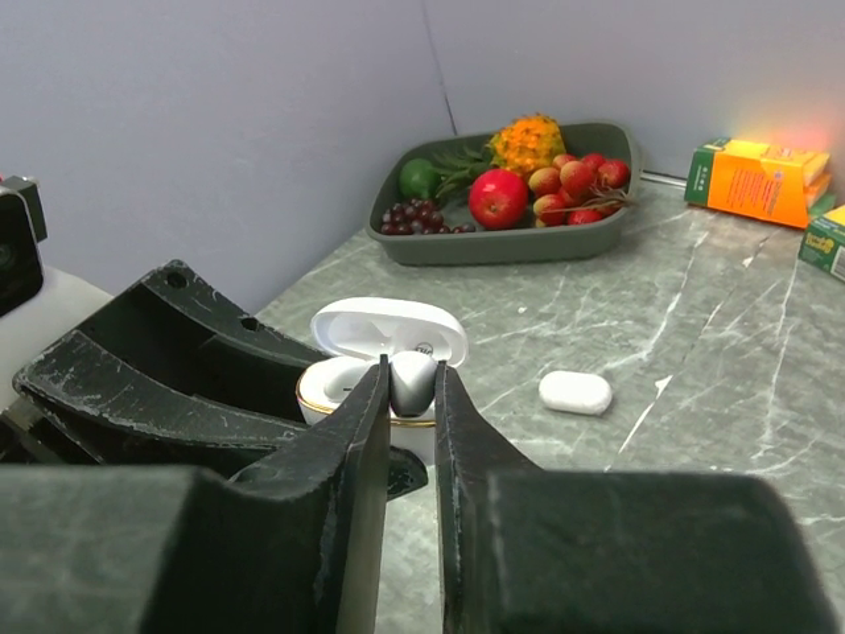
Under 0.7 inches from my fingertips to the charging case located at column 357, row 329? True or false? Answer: False
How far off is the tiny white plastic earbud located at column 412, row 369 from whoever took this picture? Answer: Roughly 5.7 inches
